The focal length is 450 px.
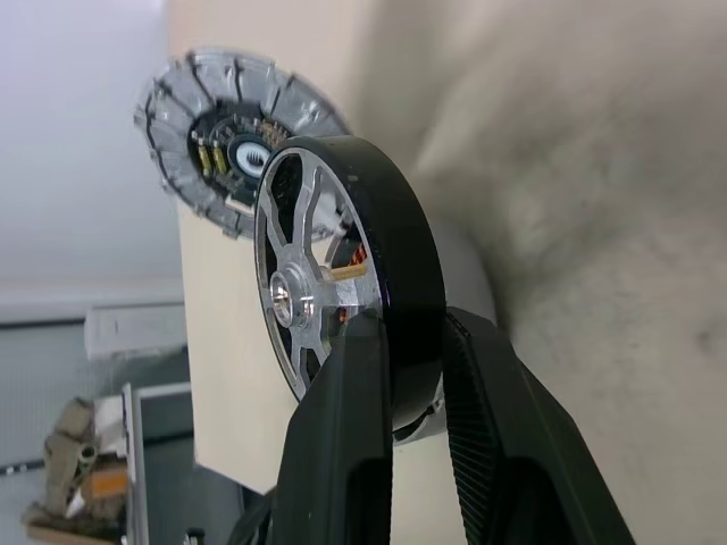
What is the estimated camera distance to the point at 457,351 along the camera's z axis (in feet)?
0.255

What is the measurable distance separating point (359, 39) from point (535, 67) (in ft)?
0.389

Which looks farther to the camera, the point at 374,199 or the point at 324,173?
the point at 324,173

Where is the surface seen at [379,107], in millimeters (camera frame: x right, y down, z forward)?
(10, -82, 220)

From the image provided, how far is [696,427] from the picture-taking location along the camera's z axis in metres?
0.110

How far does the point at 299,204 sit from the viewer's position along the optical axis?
0.134 meters

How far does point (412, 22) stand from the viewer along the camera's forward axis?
0.640 feet

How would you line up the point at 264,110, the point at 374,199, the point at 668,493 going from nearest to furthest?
the point at 374,199, the point at 668,493, the point at 264,110

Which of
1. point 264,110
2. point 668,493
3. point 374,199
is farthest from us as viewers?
point 264,110

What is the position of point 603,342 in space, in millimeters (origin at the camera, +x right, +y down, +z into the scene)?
(70, 20, 129)

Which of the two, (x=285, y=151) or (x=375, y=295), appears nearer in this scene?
(x=375, y=295)

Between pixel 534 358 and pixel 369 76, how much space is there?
158mm

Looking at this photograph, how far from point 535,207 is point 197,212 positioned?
14.8cm

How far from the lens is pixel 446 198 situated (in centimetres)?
18.2

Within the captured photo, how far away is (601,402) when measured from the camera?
131 mm

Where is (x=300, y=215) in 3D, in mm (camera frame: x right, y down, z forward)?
(-17, -17, 131)

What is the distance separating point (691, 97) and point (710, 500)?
0.097 m

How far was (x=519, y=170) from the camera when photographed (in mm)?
150

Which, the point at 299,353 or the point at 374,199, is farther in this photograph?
the point at 299,353

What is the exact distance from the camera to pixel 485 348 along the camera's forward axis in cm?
7.4

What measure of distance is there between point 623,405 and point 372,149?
99mm

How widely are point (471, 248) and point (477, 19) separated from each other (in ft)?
0.273

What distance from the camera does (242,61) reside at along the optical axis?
148mm
